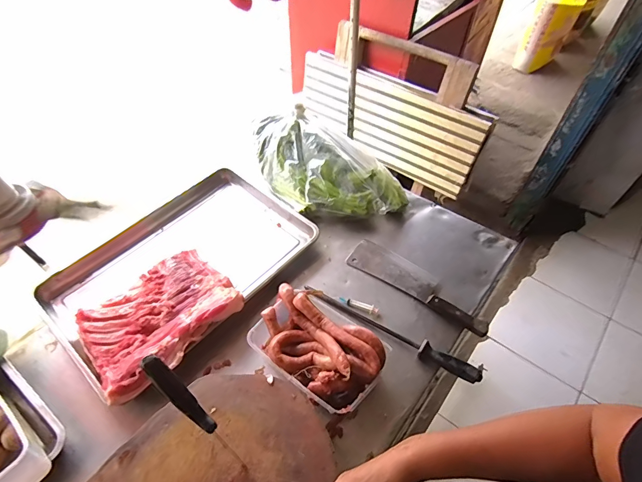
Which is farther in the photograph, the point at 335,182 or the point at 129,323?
the point at 335,182

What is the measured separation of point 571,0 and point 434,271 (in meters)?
2.166

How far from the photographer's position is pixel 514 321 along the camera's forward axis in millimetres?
1563

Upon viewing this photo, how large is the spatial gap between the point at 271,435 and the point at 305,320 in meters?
0.229

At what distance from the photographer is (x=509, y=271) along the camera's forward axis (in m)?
1.532

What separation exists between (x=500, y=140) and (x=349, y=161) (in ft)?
4.682

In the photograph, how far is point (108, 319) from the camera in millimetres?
785

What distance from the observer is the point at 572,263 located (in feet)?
5.299

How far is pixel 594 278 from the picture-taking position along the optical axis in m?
1.571

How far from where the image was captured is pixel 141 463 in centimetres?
57.6

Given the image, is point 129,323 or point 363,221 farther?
point 363,221

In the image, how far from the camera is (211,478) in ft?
1.832

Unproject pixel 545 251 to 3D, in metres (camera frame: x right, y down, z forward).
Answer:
(0.998, 0.051, 1.631)

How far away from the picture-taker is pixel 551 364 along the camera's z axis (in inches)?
58.69

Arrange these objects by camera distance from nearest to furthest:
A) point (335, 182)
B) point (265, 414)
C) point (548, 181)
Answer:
point (265, 414)
point (335, 182)
point (548, 181)

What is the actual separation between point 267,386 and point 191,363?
186mm

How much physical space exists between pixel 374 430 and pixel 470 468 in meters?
0.344

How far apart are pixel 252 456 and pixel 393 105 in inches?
49.62

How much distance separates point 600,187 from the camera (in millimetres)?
1674

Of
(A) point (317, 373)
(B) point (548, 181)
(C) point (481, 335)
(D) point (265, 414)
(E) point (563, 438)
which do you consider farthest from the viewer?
(B) point (548, 181)

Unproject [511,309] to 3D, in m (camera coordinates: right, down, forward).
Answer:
(0.829, 0.304, 1.576)

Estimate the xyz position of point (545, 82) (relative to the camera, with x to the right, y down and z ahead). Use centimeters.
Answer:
(130.7, -90.5, 223.4)

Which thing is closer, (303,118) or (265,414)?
(265,414)
